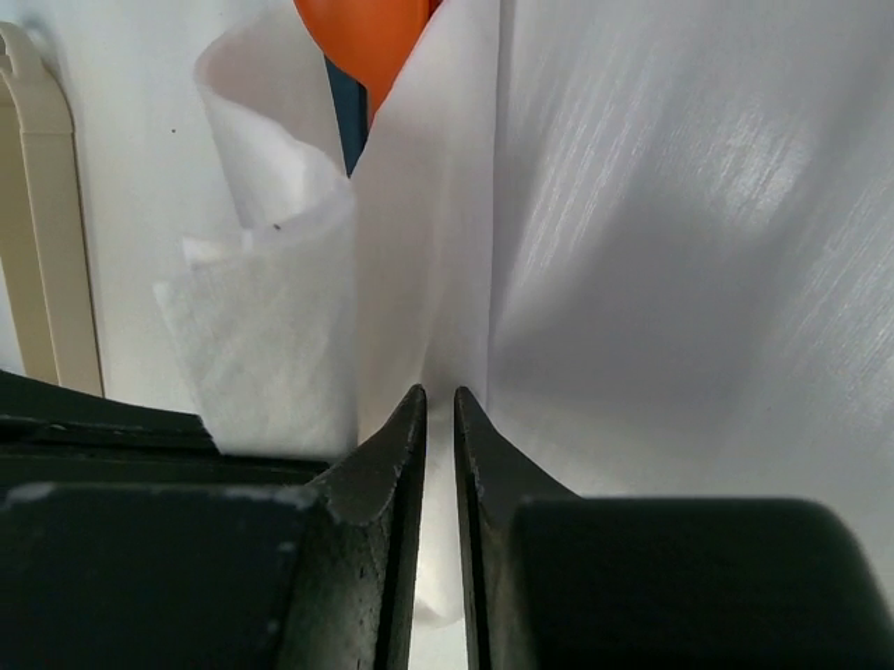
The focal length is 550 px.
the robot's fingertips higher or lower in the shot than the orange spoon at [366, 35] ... lower
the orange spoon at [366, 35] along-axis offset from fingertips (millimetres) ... 46
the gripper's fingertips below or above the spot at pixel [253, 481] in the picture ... above
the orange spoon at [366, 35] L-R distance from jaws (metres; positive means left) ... 0.016
